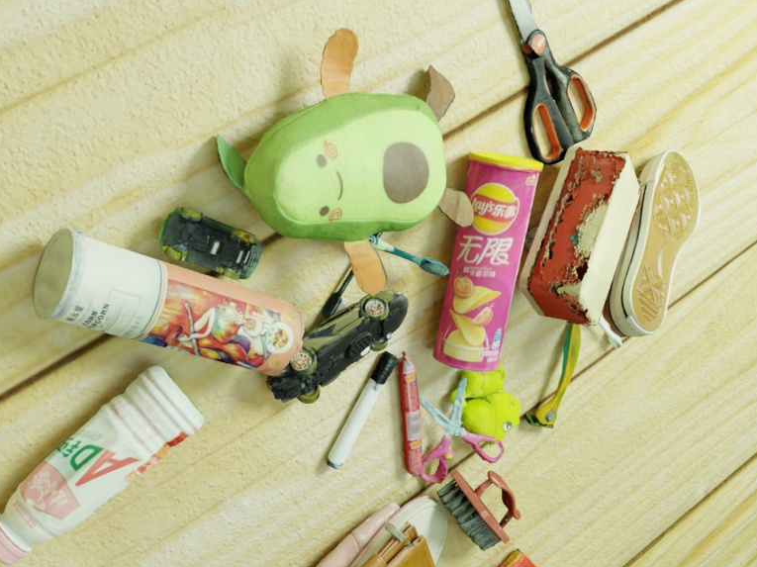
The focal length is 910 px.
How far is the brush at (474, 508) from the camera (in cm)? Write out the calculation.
Edges: (455, 470), (507, 541)
Physical size parallel to the image plane ≈ 9.9 cm
Apparent size = √((507 - 455)² + (541 - 470)²) = 88 px
Depth = focal length · physical size / apparent size = 910 · 9.9 / 88 = 102.4 cm
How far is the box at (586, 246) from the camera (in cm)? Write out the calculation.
Edges: (607, 150), (553, 318)
Physical size parallel to the image plane ≈ 17.8 cm
Apparent size = √((607 - 553)² + (318 - 150)²) = 176 px
Depth = focal length · physical size / apparent size = 910 · 17.8 / 176 = 92.0 cm
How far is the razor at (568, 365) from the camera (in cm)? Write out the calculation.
Edges: (581, 325), (534, 425)
Physical size parallel to the image plane ≈ 12.9 cm
Apparent size = √((581 - 534)² + (425 - 325)²) = 110 px
Depth = focal length · physical size / apparent size = 910 · 12.9 / 110 = 106.7 cm
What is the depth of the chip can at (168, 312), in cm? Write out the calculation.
Edges: (36, 269), (302, 336)
Physical size parallel to the image plane ≈ 22.4 cm
Apparent size = √((302 - 36)² + (336 - 269)²) = 274 px
Depth = focal length · physical size / apparent size = 910 · 22.4 / 274 = 74.4 cm
